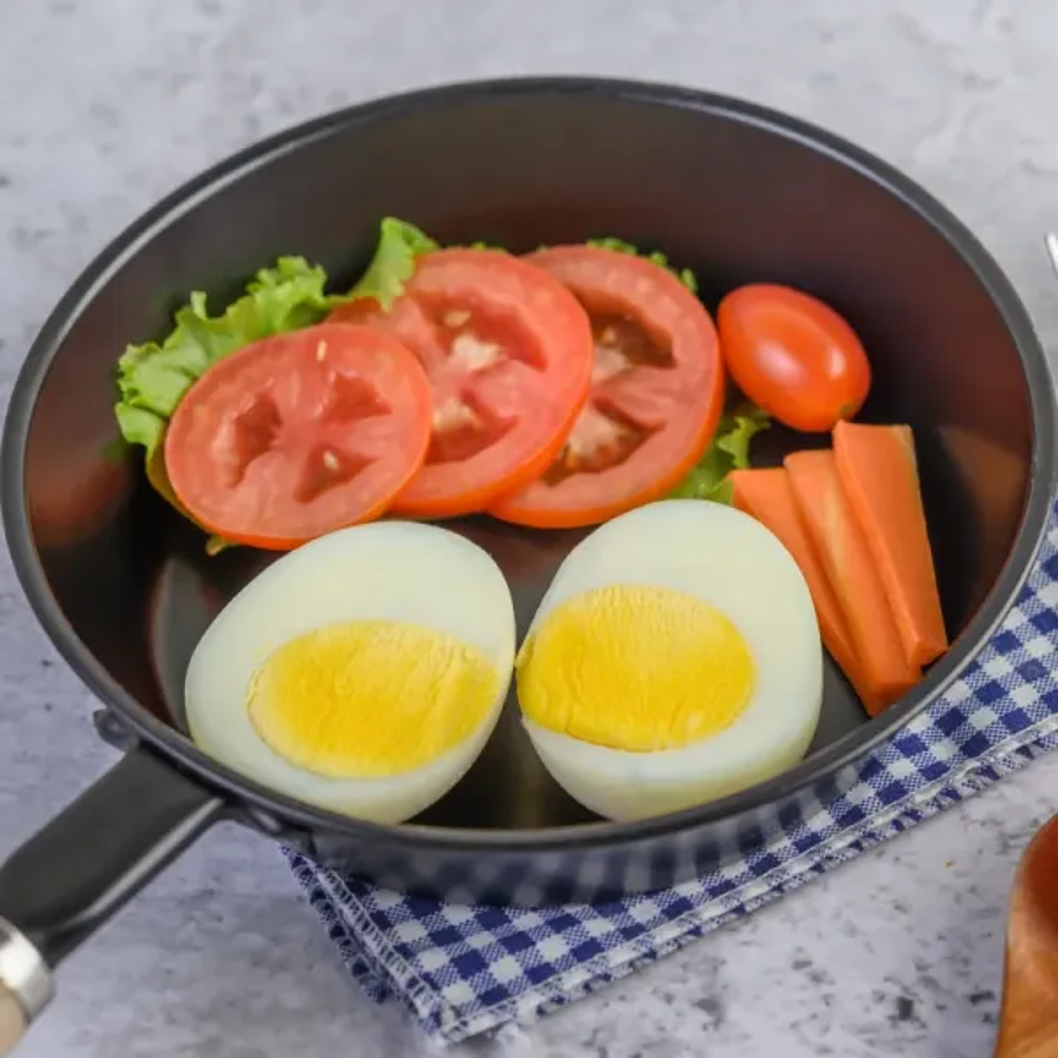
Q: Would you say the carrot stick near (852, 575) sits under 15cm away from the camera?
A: nope
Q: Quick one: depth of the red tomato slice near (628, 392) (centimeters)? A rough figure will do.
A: That's 39cm.
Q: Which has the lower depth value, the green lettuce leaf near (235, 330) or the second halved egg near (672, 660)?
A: It looks like the second halved egg is nearer.
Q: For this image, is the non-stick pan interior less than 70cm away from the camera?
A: yep
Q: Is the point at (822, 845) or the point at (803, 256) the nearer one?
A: Pretty sure it's the point at (822, 845).
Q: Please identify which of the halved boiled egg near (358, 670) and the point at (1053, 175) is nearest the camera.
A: That would be the halved boiled egg near (358, 670).
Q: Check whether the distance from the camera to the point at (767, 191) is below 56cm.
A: yep
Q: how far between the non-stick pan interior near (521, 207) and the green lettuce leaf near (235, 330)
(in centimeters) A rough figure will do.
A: Somewhere around 6cm.
